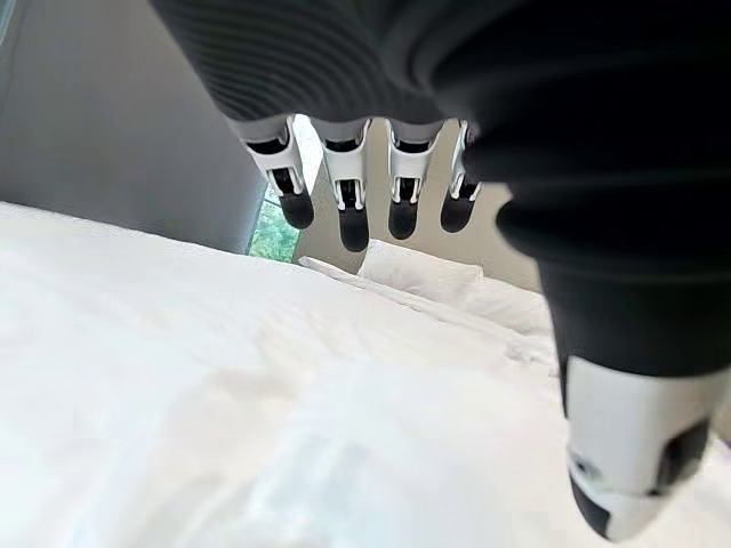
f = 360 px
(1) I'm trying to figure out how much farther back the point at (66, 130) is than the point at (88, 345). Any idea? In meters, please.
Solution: It's 0.540 m farther away.
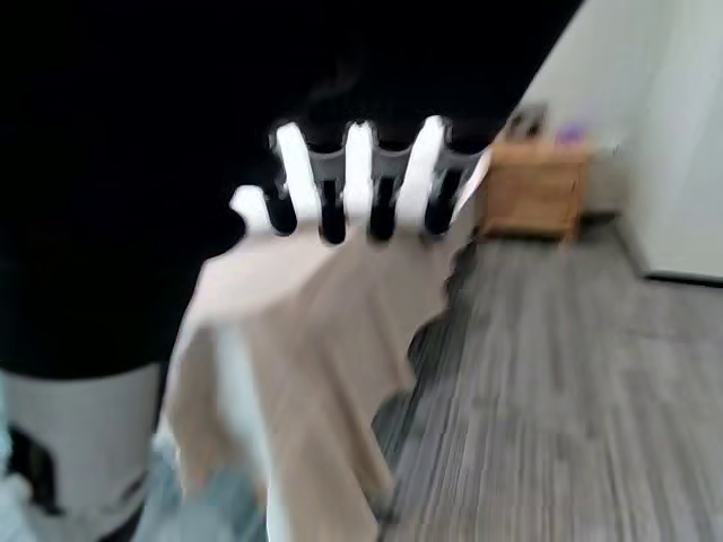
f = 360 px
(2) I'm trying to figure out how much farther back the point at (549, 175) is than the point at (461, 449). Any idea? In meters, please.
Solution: It's 0.645 m farther away.
